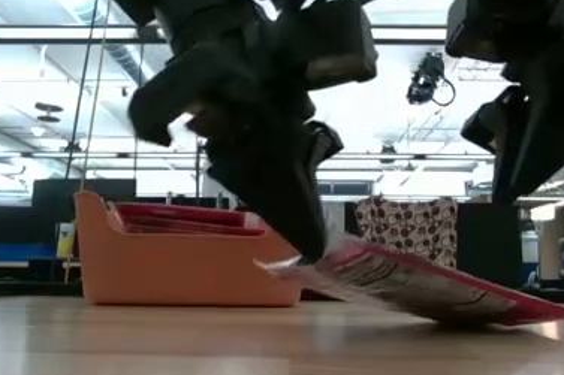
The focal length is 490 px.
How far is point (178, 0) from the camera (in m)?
0.286
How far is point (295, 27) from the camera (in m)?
0.262
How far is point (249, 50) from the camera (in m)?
0.267
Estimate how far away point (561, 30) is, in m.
0.286
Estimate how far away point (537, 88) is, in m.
0.279
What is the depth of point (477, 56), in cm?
33.3
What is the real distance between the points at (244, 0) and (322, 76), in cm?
6.8
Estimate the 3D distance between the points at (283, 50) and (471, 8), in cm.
12.4
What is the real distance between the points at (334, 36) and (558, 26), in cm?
14.0
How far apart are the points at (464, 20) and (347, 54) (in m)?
0.097
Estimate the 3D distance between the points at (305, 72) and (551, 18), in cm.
14.9
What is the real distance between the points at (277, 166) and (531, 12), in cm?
18.1
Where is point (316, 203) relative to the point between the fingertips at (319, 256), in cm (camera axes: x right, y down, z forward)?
-0.1, -3.0, 0.8
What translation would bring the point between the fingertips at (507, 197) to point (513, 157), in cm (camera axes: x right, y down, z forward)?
1.3, -2.7, 2.0
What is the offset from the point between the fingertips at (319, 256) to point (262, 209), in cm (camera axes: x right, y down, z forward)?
-3.2, -2.6, -0.2
